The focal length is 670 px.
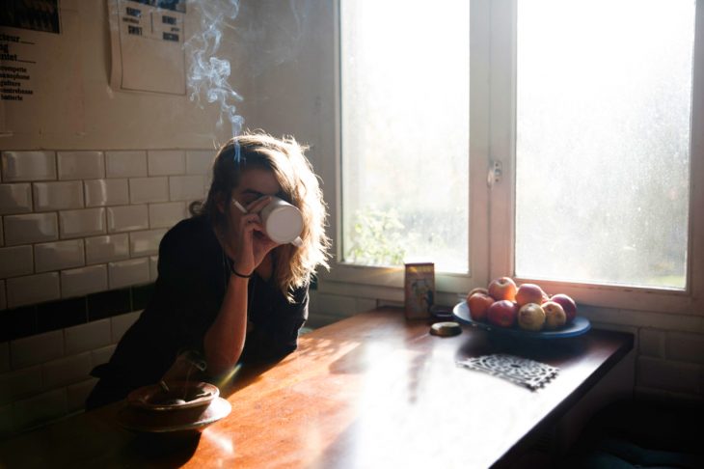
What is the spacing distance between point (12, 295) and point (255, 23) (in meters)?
1.44

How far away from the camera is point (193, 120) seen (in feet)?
8.38

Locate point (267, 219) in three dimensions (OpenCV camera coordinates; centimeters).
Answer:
(-20, -4, 162)

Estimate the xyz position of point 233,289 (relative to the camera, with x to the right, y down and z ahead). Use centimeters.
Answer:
(-31, 14, 175)

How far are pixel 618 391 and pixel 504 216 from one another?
673 mm

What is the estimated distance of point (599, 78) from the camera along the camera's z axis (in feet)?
7.01

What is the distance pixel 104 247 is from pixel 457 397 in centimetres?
131

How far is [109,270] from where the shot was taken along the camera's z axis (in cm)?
227

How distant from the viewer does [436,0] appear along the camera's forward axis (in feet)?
7.92

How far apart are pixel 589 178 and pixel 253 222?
3.77ft

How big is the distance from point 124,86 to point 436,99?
1097 mm

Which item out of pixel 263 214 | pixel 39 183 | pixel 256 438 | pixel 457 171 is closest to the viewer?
pixel 256 438

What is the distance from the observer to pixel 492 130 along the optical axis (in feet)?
7.63

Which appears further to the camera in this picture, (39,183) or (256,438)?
(39,183)

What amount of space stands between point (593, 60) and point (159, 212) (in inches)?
62.1

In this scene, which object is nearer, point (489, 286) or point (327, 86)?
point (489, 286)

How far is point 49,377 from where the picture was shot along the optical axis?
2098 mm

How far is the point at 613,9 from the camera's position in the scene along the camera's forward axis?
2092mm

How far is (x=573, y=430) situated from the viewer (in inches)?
87.6

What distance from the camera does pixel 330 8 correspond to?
2629 mm

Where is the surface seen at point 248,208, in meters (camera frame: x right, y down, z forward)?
(-0.26, -0.06, 1.70)

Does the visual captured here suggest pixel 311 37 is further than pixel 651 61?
Yes

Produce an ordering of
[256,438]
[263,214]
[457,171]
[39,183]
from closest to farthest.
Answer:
[256,438] < [263,214] < [39,183] < [457,171]
